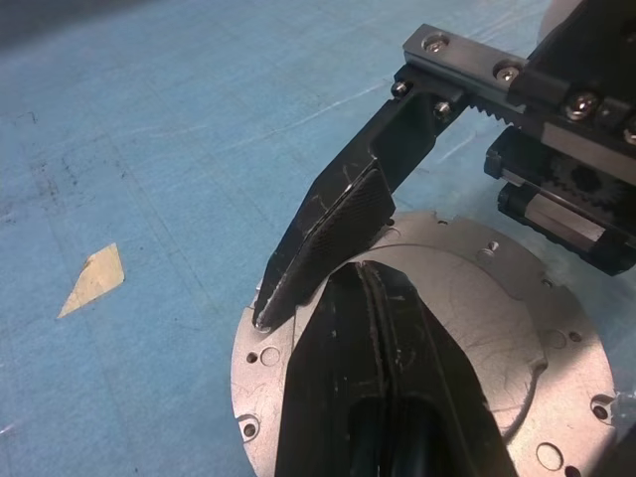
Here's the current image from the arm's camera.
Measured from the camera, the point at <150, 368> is 14.2 cm away.
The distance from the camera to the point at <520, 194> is 11.1 cm.
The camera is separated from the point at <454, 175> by 18.5 cm.
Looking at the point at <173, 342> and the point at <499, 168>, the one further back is the point at <173, 342>.
